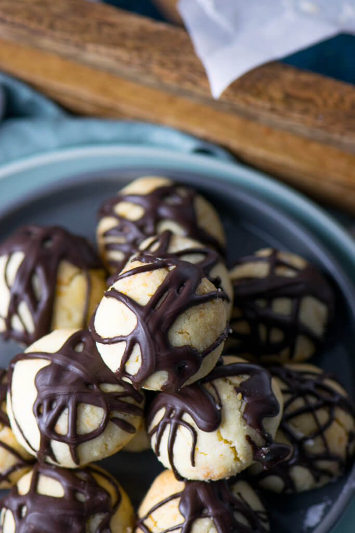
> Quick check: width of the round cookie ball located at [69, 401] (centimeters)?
about 4.0 cm
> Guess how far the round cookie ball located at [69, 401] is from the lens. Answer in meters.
about 0.222 m
